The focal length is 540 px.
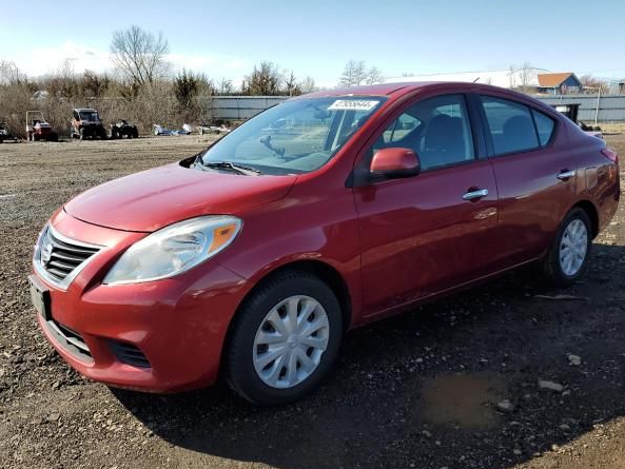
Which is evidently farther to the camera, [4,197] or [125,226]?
[4,197]

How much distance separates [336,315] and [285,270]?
0.46 metres

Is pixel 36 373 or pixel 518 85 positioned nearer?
pixel 36 373

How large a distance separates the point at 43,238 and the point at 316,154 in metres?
1.67

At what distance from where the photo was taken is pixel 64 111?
1590 inches

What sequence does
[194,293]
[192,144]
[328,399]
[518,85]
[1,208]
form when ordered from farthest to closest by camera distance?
[518,85] → [192,144] → [1,208] → [328,399] → [194,293]

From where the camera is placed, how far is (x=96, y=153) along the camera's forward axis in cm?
2106

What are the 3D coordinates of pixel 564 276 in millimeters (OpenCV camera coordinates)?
(2148, 360, 4592)

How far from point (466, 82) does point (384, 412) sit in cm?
249

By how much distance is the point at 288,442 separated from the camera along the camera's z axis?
267cm

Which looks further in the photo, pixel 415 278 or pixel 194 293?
pixel 415 278

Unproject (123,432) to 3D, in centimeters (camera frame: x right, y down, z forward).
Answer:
(-96, 101, 277)

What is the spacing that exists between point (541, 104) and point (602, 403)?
100 inches

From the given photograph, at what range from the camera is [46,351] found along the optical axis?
3603 mm

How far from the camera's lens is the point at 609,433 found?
268 centimetres

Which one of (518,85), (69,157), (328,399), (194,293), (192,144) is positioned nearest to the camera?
(194,293)

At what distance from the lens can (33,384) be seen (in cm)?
323

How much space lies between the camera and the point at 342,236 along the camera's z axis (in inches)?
117

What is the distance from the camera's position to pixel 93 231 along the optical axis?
2.75 metres

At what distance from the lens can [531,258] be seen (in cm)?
430

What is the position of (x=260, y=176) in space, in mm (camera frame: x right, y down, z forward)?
(-296, -332, 3113)

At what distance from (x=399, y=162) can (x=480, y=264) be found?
121cm

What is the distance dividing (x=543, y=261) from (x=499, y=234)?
0.88 meters
